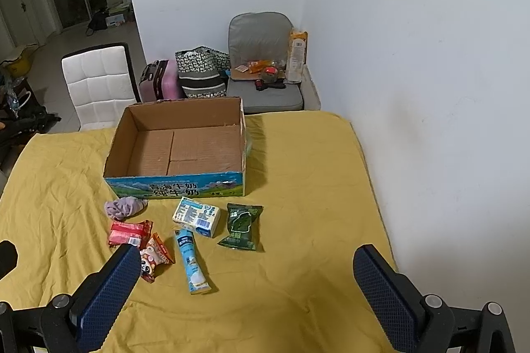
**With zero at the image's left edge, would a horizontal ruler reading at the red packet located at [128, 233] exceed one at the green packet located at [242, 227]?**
no

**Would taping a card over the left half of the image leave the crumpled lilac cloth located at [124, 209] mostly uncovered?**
no

